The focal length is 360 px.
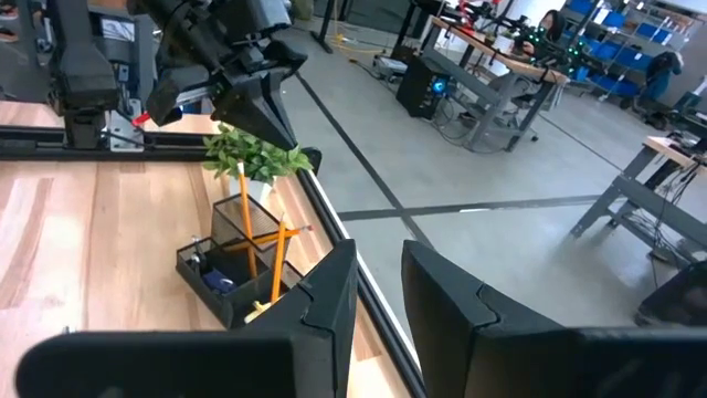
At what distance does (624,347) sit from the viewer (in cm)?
3.5

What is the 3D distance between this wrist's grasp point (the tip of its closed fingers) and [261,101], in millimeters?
281

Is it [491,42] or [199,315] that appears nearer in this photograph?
[199,315]

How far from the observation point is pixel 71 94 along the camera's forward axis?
51.9cm

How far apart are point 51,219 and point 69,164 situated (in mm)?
132

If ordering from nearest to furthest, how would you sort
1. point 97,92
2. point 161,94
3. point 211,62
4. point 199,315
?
point 161,94 < point 211,62 < point 199,315 < point 97,92

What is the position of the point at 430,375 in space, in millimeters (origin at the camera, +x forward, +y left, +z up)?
(83, -18, -42)

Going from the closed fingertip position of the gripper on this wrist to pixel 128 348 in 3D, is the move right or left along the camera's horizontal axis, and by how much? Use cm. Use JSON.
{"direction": "left", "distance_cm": 3.2}

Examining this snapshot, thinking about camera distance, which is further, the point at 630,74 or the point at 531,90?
the point at 630,74

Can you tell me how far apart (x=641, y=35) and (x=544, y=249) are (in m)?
5.488

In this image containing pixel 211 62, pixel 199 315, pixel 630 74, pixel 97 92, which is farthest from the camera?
pixel 630 74

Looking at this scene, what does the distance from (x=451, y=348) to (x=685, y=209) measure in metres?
2.913

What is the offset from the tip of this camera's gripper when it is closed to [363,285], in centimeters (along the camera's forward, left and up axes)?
(44.5, -0.8, -11.9)

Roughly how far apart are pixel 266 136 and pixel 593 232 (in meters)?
3.078

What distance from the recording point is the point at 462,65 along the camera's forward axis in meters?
3.557

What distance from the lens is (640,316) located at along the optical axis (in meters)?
2.049

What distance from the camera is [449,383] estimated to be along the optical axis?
0.240 ft

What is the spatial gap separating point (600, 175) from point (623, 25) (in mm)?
3577

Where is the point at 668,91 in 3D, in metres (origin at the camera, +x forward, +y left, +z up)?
(5.613, -4.998, 1.646)

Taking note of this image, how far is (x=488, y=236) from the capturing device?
229.7 centimetres

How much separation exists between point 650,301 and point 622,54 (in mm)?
5423

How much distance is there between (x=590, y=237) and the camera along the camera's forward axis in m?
2.653

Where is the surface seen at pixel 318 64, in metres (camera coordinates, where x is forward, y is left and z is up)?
(4.006, 0.368, 1.459)

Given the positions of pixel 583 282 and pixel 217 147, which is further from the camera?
pixel 583 282

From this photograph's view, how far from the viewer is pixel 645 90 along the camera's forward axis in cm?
576.4

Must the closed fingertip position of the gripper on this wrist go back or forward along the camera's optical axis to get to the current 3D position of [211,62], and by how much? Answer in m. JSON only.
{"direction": "forward", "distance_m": 0.216}

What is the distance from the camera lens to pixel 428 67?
3.405 metres
